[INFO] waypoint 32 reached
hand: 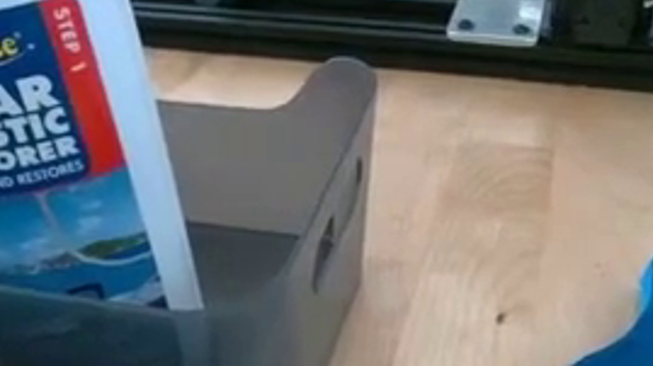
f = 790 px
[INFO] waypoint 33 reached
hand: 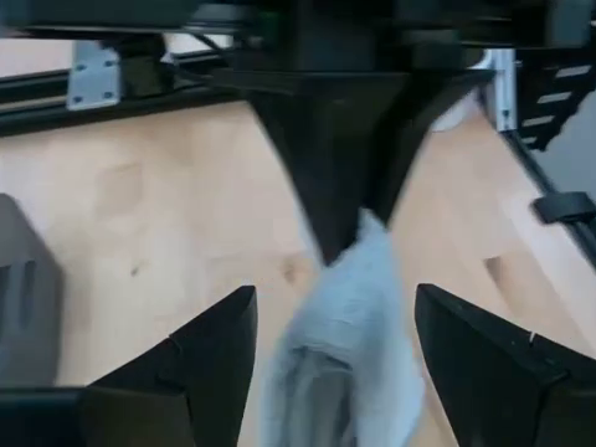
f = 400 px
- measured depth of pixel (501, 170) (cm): 40.5
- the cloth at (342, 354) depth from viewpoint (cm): 12.0
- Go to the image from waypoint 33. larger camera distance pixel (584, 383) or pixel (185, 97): pixel (185, 97)
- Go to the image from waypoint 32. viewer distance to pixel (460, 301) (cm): 29.9
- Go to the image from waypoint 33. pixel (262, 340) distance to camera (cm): 30.8
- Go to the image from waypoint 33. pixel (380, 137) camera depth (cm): 13.1
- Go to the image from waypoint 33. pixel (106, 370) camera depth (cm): 29.4
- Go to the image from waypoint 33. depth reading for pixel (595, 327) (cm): 31.5
